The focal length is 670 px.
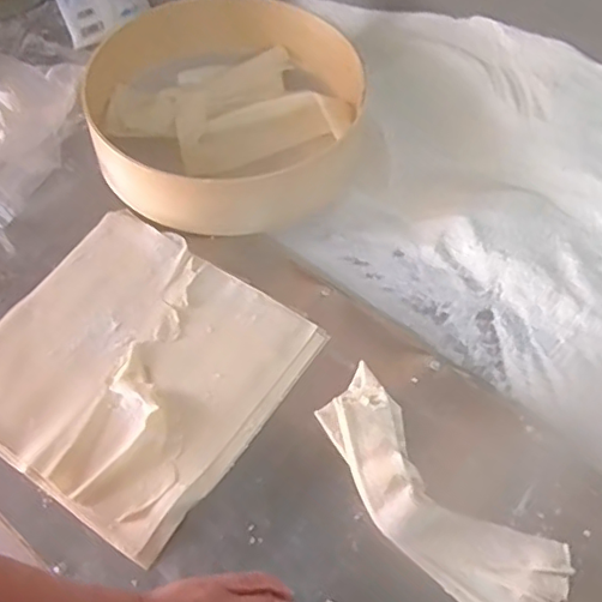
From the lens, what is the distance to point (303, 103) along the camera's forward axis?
0.754 metres

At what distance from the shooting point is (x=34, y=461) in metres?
0.532

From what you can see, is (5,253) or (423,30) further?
(423,30)

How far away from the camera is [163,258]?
25.86 inches

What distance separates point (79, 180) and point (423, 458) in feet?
1.491

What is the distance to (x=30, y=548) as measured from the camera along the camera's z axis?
528 millimetres

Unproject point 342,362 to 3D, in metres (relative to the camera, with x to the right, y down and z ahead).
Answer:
(0.036, 0.055, 0.598)

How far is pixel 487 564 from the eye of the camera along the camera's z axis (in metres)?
0.496

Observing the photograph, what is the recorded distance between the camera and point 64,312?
2.030ft

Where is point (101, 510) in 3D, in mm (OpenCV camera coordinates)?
(-158, 165, 517)

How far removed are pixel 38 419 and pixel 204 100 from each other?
0.410 metres

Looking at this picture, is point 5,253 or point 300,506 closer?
point 300,506

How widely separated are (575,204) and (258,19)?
419 millimetres

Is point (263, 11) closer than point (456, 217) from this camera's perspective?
No

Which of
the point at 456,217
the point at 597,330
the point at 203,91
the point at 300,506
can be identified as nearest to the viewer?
the point at 300,506

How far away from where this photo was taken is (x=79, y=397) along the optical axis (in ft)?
1.867

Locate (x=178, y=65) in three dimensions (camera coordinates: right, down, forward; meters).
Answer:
(-0.145, -0.277, 0.796)

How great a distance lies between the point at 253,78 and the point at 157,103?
0.120 meters

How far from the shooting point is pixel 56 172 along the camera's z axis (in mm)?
708

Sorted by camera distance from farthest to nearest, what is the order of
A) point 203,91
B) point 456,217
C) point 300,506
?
point 203,91 → point 456,217 → point 300,506

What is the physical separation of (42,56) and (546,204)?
0.661 m

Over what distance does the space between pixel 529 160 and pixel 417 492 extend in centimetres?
39.5

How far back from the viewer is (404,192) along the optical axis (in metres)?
0.732
